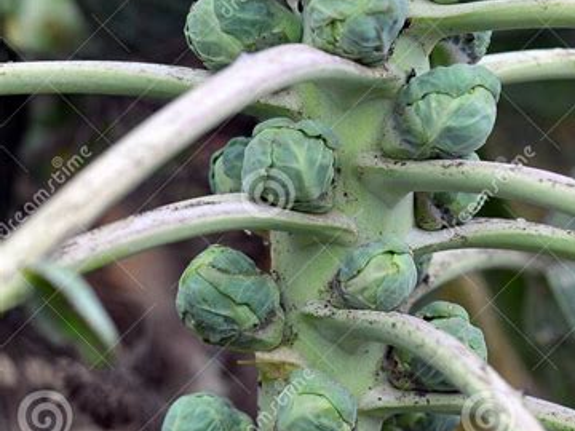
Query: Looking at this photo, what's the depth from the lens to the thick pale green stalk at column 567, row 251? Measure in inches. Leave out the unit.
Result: 25.7
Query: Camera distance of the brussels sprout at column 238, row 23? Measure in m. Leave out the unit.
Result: 0.657
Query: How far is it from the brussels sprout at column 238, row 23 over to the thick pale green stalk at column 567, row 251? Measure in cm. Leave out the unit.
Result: 11.6
